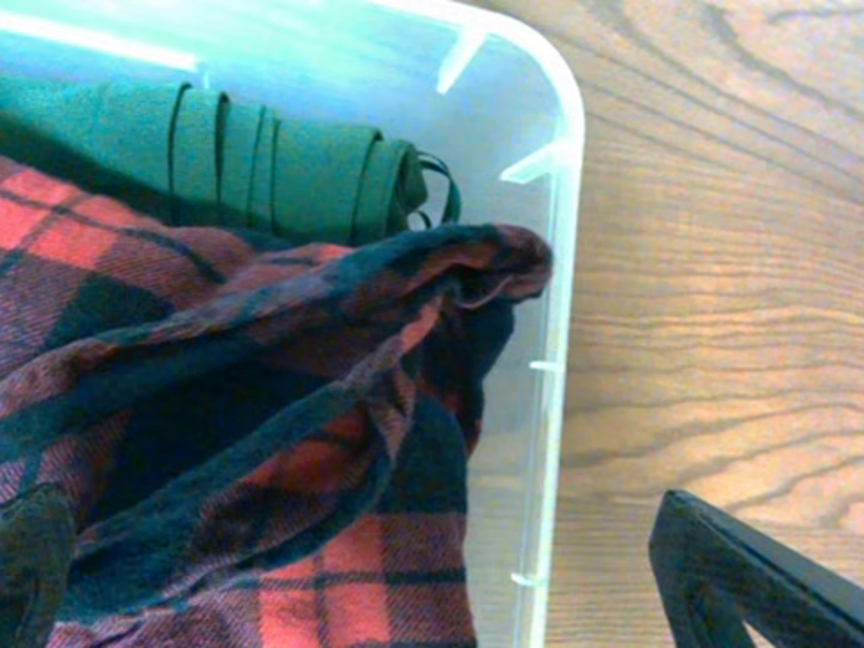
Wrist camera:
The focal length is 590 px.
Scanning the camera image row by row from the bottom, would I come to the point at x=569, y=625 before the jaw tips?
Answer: Yes.
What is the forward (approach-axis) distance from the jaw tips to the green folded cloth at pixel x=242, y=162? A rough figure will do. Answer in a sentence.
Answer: The approach depth from the fingertips to the green folded cloth at pixel x=242, y=162 is about 9 centimeters.
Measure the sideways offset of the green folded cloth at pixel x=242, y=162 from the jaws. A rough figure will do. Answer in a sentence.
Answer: The lateral shift required before the jaws line up with the green folded cloth at pixel x=242, y=162 is 3 centimeters left.
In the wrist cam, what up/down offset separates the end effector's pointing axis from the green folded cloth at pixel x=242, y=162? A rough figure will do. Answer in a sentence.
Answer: The up/down move of the end effector in its own frame that lines it up with the green folded cloth at pixel x=242, y=162 is 4 centimeters up.
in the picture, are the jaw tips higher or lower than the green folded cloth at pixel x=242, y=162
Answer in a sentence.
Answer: In the picture, the jaw tips appear lower than the green folded cloth at pixel x=242, y=162.
